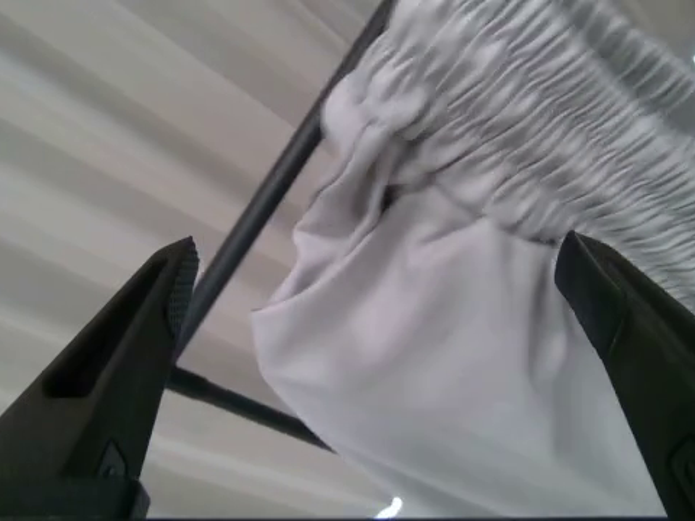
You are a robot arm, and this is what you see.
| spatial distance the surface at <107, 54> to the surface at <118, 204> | 28.3 centimetres |
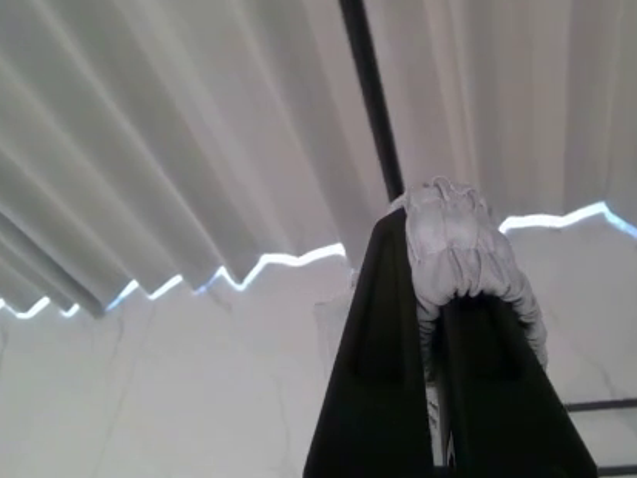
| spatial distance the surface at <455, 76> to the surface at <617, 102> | 41.6 centimetres |
